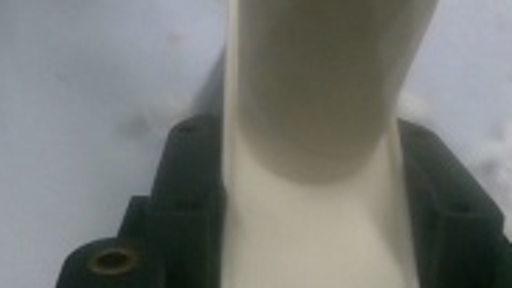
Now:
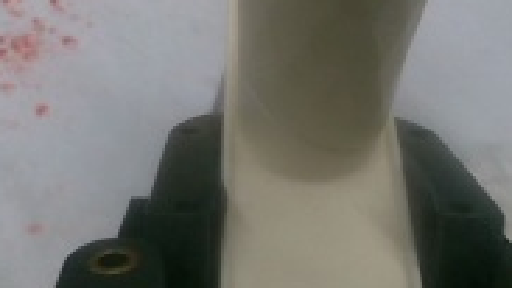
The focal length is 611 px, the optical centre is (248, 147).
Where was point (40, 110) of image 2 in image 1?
hidden
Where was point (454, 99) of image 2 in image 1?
out of view
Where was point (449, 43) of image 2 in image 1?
out of view
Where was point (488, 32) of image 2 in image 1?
out of view
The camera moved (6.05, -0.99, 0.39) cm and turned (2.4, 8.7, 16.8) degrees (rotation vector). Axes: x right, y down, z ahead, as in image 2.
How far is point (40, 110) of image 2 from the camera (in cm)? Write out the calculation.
Match in image 1: hidden, so can't triangulate
Depth by eye: about 20.8 cm
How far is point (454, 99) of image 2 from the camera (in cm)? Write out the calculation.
Match in image 1: out of view, so can't triangulate
Depth by eye: about 20.5 cm
